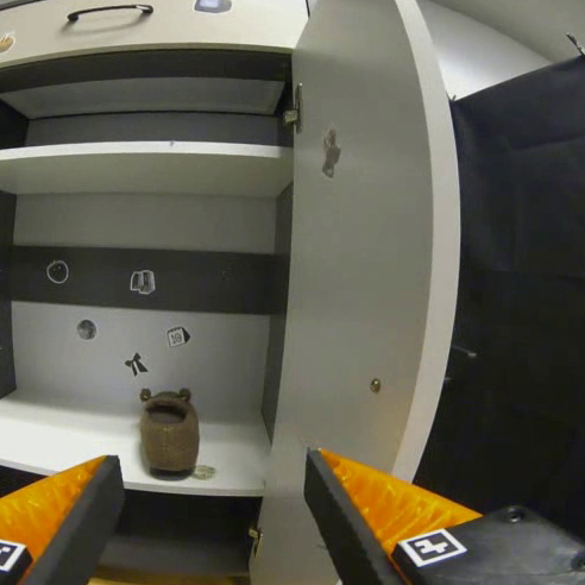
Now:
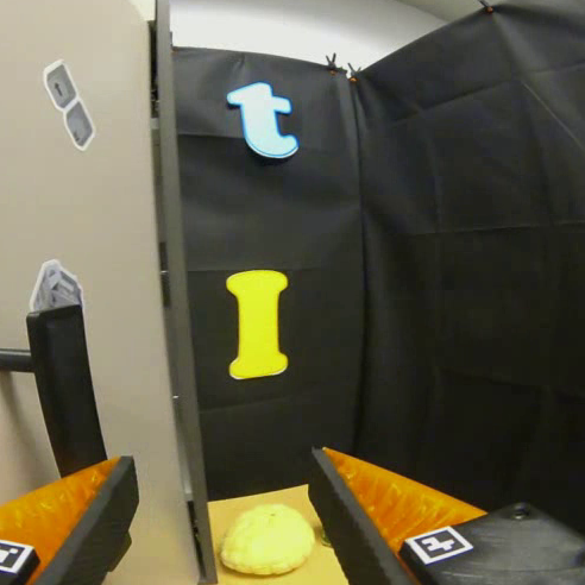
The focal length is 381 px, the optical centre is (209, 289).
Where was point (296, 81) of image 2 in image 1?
hidden
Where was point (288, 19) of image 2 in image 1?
hidden
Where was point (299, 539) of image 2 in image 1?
hidden
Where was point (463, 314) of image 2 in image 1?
[523, 351]
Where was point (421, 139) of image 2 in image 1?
[509, 178]
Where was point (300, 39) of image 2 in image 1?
hidden
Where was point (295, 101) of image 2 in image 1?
hidden
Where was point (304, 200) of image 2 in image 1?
hidden
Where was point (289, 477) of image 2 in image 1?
hidden
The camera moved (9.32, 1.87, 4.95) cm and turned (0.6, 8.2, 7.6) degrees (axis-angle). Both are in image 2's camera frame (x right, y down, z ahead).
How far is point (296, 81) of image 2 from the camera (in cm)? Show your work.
Same point in image 1: hidden, so can't triangulate
Depth by eye ≈ 109.4 cm
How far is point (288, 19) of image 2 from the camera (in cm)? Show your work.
Same point in image 1: hidden, so can't triangulate
Depth by eye ≈ 111.9 cm
